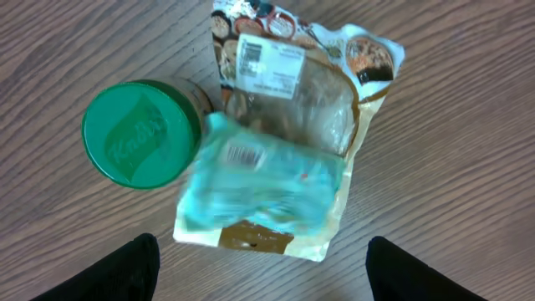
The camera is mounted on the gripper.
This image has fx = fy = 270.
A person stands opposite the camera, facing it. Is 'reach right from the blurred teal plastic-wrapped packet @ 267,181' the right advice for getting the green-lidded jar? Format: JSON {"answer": "yes"}
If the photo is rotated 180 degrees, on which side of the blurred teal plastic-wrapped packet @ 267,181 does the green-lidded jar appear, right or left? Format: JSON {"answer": "right"}
